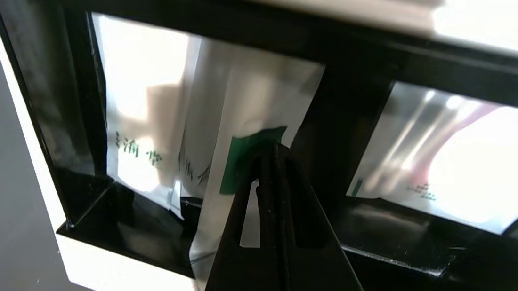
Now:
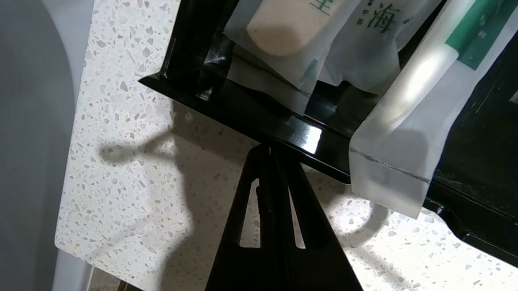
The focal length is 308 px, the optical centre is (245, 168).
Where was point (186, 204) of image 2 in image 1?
hidden
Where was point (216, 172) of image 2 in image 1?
hidden
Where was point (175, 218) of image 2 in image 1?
hidden
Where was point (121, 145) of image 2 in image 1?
hidden
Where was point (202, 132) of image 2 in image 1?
hidden
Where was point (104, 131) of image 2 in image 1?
hidden
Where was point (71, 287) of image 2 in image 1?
hidden
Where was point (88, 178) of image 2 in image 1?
hidden
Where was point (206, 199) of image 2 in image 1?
hidden
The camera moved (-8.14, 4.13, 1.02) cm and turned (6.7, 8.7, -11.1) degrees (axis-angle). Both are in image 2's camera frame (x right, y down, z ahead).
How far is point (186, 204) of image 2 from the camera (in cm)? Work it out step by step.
In image 1: hidden, so can't triangulate
Depth ≈ 20.0 cm
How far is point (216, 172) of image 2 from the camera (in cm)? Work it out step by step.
In image 1: hidden, so can't triangulate
Depth ≈ 18.7 cm
